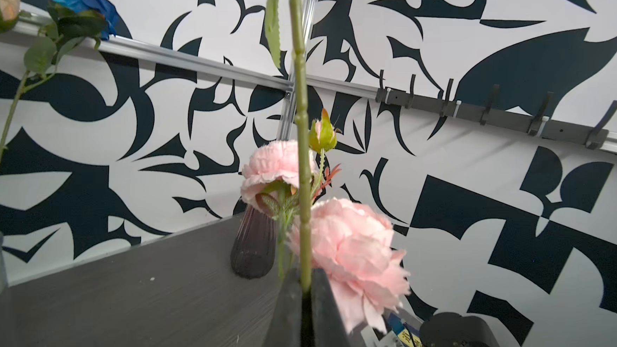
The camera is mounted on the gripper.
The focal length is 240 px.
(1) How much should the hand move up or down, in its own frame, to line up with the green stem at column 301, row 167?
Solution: up: 46 mm
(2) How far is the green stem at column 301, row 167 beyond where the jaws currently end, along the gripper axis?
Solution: about 9 mm
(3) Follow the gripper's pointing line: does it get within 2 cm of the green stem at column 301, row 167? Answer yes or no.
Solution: no
